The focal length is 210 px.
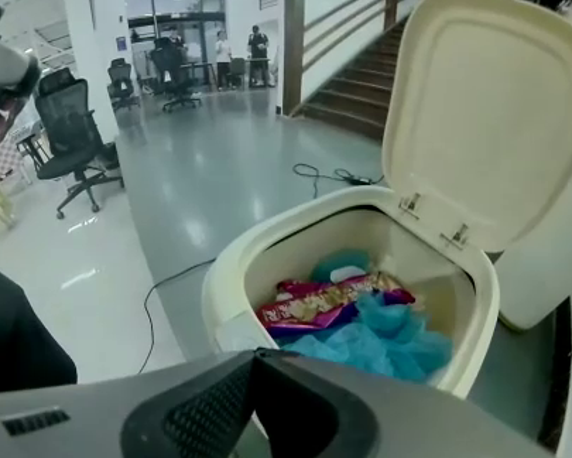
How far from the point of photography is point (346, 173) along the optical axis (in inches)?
51.31

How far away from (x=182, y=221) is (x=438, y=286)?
89.9 centimetres

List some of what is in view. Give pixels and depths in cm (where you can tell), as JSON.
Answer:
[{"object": "red wrapper", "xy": [321, 298], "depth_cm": 26.4}, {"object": "lid", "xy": [496, 112]}, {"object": "blue bag", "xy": [394, 342], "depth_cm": 22.1}]

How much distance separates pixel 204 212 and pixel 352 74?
272.6cm

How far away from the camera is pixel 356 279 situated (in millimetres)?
290

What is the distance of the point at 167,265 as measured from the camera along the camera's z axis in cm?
66.6

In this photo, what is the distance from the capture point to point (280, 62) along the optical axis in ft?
7.01

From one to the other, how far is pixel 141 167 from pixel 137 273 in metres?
0.76

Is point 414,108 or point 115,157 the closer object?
point 414,108

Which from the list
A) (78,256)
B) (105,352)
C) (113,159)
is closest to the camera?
(105,352)

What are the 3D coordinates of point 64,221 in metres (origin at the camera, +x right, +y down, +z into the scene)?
(-2.019, -0.111, 1.349)

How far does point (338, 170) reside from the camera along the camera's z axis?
1.32 meters

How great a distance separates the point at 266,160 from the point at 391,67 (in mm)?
2251

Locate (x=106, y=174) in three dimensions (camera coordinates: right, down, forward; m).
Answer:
(-1.818, -0.599, 1.714)

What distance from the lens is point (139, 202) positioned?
0.95 metres

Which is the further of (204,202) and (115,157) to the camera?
(115,157)

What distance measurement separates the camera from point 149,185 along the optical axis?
3.567 ft

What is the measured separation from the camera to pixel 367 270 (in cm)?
31.6
